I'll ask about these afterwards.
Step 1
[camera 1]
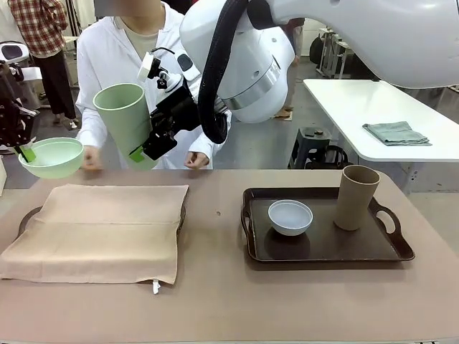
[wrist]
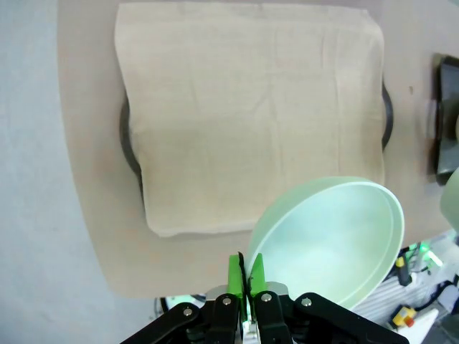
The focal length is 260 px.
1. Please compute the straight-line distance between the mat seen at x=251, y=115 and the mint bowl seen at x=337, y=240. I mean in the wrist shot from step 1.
239 millimetres
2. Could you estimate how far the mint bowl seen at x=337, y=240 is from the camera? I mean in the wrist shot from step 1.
174 millimetres
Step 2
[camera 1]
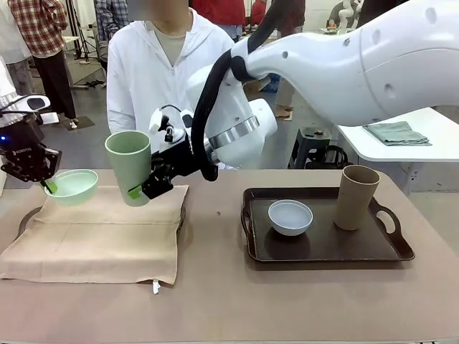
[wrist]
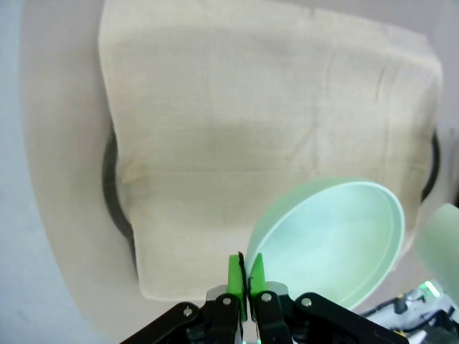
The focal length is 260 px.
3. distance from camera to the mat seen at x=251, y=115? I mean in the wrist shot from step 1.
366 millimetres
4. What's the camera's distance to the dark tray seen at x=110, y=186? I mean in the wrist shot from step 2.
218 millimetres
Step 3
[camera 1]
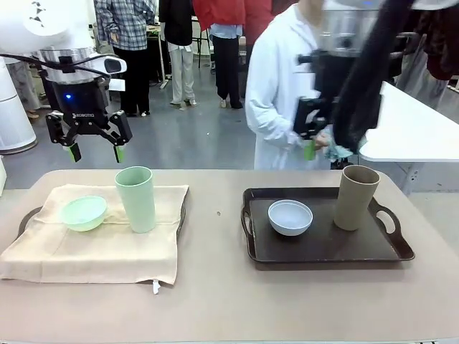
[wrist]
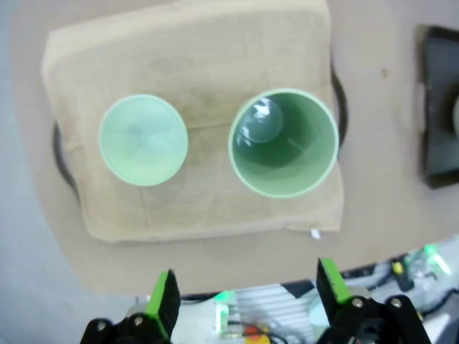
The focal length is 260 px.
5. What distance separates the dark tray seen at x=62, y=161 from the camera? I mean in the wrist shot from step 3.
334 millimetres
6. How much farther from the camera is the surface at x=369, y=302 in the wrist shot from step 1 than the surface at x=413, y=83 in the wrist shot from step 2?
495 millimetres
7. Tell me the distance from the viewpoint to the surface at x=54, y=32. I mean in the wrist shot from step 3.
296 millimetres
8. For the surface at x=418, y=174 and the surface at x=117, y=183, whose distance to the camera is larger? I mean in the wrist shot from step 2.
the surface at x=418, y=174
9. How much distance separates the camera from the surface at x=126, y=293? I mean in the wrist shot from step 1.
439 millimetres
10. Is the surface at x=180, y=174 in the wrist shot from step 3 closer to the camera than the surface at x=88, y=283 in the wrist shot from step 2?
no
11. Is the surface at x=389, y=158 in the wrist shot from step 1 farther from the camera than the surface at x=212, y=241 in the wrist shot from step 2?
yes
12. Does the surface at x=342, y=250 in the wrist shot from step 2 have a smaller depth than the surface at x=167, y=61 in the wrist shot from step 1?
yes
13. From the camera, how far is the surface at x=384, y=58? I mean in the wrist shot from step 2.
242 millimetres
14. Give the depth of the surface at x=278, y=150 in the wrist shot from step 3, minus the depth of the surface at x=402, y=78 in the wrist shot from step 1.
-80 millimetres
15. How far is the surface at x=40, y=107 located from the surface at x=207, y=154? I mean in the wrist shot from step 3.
289 millimetres
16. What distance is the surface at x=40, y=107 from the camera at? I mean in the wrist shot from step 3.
336 millimetres
